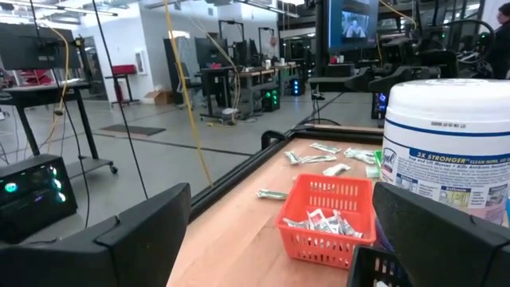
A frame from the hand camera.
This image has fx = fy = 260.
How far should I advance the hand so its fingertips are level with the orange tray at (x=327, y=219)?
That'd be 21.5 centimeters.
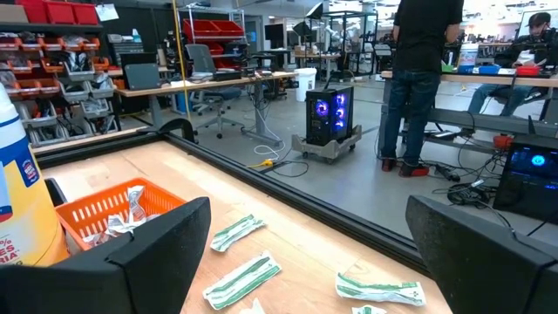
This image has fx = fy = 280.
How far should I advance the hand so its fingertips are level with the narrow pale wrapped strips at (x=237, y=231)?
That'd be 22.9 centimeters.
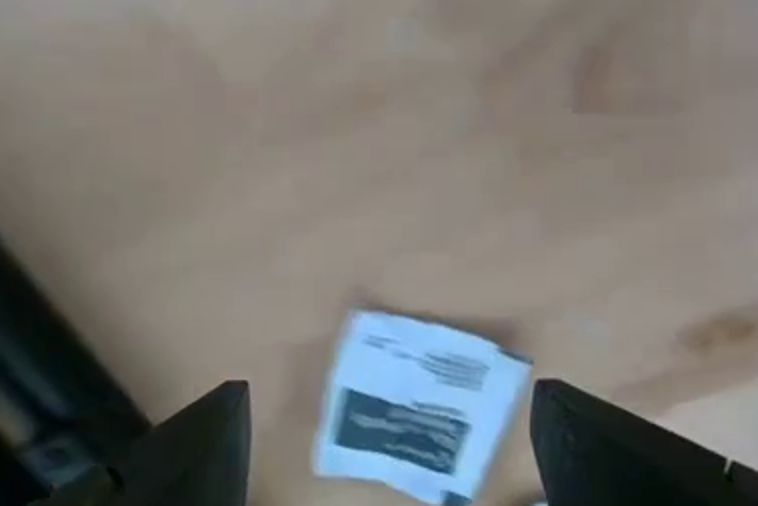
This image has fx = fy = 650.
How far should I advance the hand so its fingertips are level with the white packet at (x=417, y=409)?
That'd be 5.6 centimeters.
